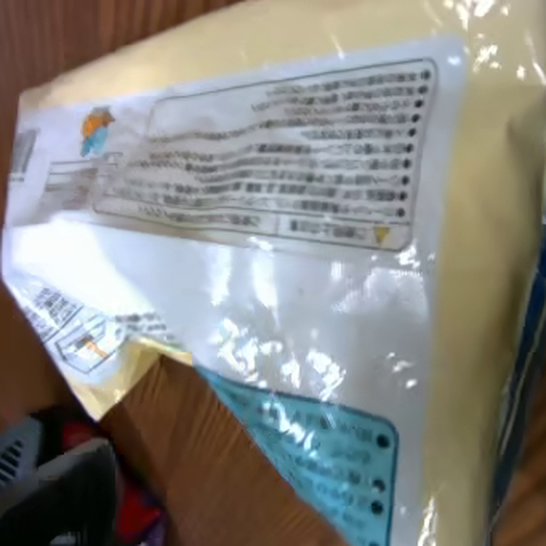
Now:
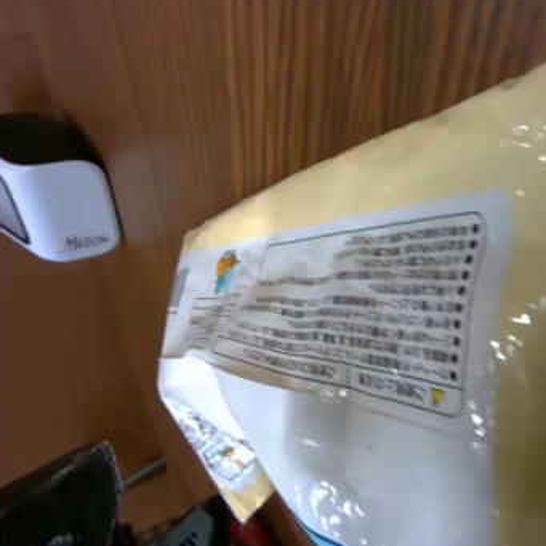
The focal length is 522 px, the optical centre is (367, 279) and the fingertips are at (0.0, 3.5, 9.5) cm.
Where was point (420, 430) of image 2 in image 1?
[360, 268]
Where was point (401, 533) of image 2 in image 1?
[333, 370]
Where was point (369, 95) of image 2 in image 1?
out of view
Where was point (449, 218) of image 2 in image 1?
[395, 65]
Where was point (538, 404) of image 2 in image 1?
[484, 232]
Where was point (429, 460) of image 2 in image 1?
[369, 295]
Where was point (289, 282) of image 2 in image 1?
[191, 137]
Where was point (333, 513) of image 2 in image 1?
[259, 360]
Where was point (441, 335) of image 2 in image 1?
[387, 176]
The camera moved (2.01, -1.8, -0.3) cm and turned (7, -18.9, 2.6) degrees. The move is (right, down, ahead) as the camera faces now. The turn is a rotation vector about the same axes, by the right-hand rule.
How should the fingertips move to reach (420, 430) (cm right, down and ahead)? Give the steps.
Same point in image 1: (360, 268)
Lens distortion: small
With the camera's turn undone = (360, 268) rotated by (-7, 18.9, -2.6) degrees = (540, 330)
Disparity in x = 540 − 420 = 120 px
Pixels from centre = 540 − 367 = 173 px
Depth = (focal length × move right − pixels from centre × move ahead) ÷ disparity = (522 × 2.01 − 173 × (-0.3)) ÷ 120 = (1049.22 − (-51.9)) ÷ 120 = 1101.12 ÷ 120 = 9.2 cm
Right of the camera = (x − centre x) × depth ÷ focal length = (420 − 367) × 9.2 ÷ 522 = 0.9 cm
Down from the camera = (y − centre y) × depth ÷ focal length = (430 − 279) × 9.2 ÷ 522 = 2.7 cm
From the fingertips = (right, down, depth) − fingertips = (0.9, 2.7, 9.2) − (0.0, 3.5, 9.5) = (0.9, -0.8, -0.3) cm
Between the fingers? yes
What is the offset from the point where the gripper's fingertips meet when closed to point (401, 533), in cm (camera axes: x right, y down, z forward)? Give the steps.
Same point in image 1: (333, 370)
Lens distortion: small
With the camera's turn undone = (333, 370) rotated by (-7, 18.9, -2.6) degrees = (516, 440)
Disparity in x = 516 − 401 = 115 px
Pixels from centre = 516 − 367 = 149 px
Depth = (focal length × move right − pixels from centre × move ahead) ÷ disparity = (522 × 2.01 − 149 × (-0.3)) ÷ 115 = (1049.22 − (-44.7)) ÷ 115 = 1093.92 ÷ 115 = 9.5 cm
Right of the camera = (x − centre x) × depth ÷ focal length = (401 − 367) × 9.5 ÷ 522 = 0.6 cm
Down from the camera = (y − centre y) × depth ÷ focal length = (533 − 279) × 9.5 ÷ 522 = 4.6 cm
From the fingertips = (right, down, depth) − fingertips = (0.6, 4.6, 9.5) − (0.0, 3.5, 9.5) = (0.6, 1.1, 0.0) cm
Between the fingers? maybe
